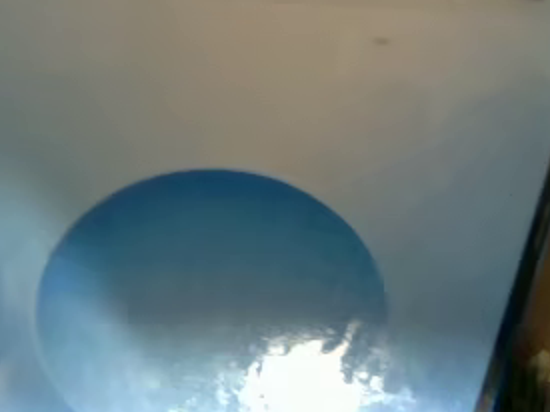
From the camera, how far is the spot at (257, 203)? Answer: From the look of it, the spot at (257, 203) is 75 mm from the camera.
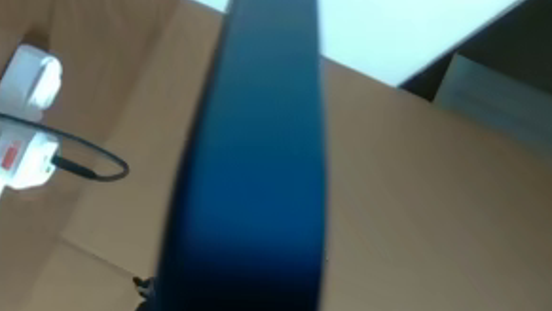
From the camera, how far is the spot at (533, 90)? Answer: From the look of it, the spot at (533, 90) is 905 mm from the camera.
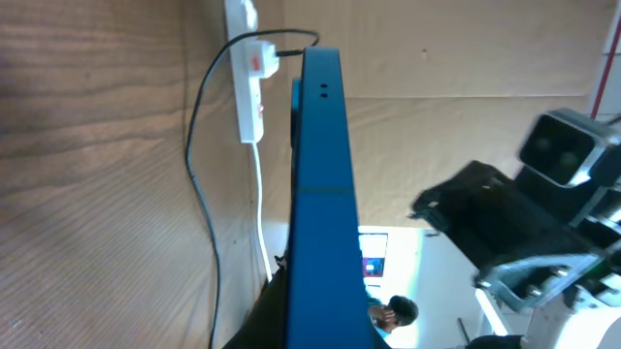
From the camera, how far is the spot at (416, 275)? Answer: From the look of it, the spot at (416, 275) is 3822 mm from the camera.
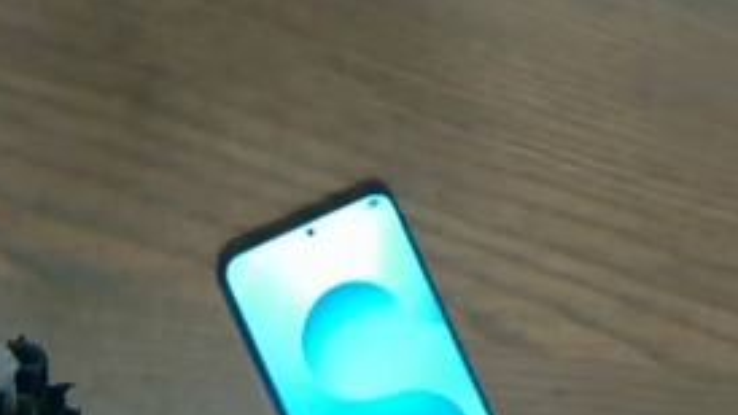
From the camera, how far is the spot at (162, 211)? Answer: From the look of it, the spot at (162, 211) is 332 mm from the camera.
